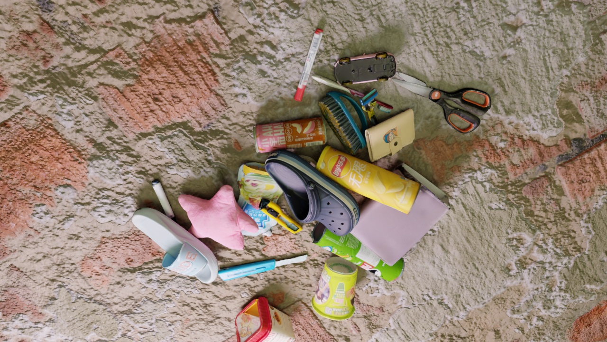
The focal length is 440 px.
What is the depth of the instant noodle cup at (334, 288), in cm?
107.5
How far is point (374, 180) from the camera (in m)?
0.874
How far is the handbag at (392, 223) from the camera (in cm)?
98.6
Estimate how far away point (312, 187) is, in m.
0.860
